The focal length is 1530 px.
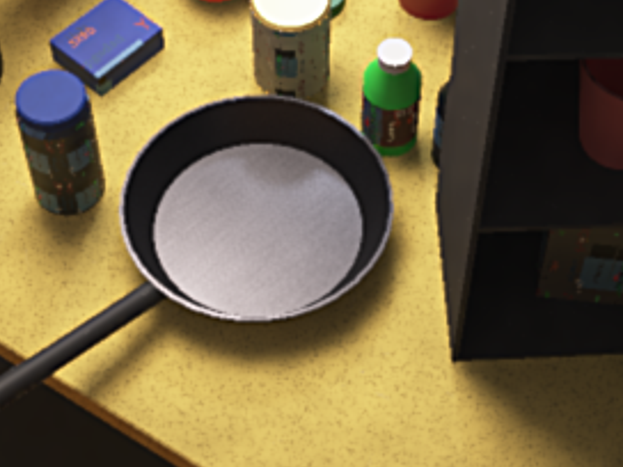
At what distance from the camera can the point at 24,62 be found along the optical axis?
1.500 meters

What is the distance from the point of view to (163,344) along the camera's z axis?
4.366ft

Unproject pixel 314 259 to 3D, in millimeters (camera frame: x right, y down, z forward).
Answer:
(3, 23, 1372)

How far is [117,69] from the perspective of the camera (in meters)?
1.469

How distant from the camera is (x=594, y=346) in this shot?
1.322 meters

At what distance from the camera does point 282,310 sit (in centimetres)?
134.4

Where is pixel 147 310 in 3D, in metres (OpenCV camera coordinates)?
(-0.137, 0.064, 1.308)

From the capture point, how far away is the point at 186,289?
1356mm

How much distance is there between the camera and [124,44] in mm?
1474

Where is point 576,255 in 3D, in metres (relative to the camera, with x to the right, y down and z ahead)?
(0.223, 0.019, 1.287)

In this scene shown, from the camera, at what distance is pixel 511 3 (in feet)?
3.064

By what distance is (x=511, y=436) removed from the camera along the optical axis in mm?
1282
